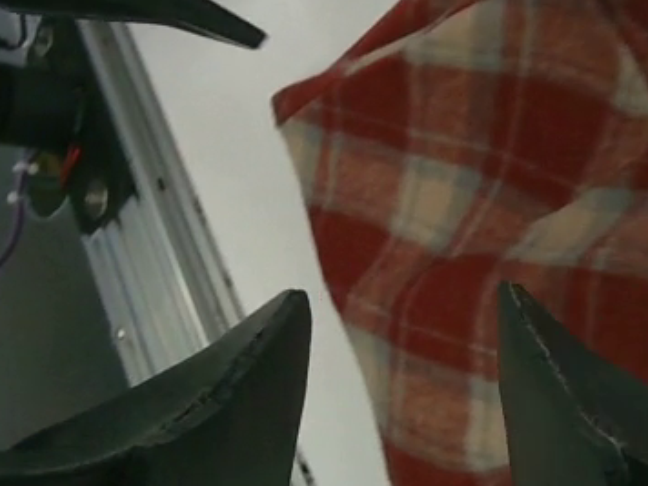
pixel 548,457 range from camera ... 0.087 metres
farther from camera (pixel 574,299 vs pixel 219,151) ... Pixel 219,151
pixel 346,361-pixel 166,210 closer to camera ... Pixel 346,361
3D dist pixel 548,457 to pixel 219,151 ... 0.427 metres
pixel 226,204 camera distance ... 0.487 metres
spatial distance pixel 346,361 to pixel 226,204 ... 0.143 metres
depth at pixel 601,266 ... 0.250 metres
